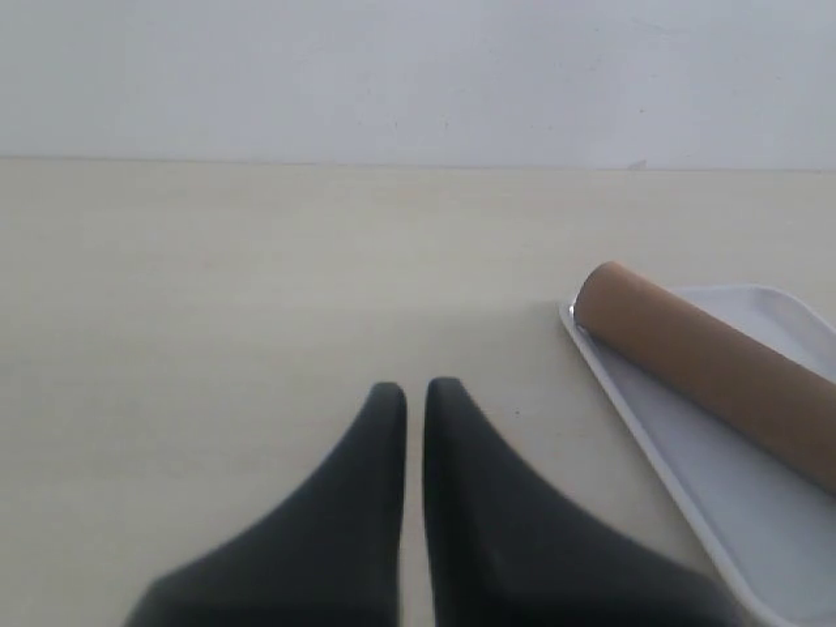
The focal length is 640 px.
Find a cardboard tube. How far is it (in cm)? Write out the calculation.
Location: (779, 404)
Edges: (699, 404), (744, 334)
Size in pixels = √((744 - 699)² + (404 - 334)²) = 83 px
True size ≈ 4.8 cm
Depth = focal length · true size / size in pixels = 640 · 4.8 / 83 = 37.0 cm
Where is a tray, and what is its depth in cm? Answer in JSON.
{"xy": [764, 523], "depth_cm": 32.8}
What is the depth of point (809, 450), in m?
0.337
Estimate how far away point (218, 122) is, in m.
0.631
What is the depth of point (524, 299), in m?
0.486
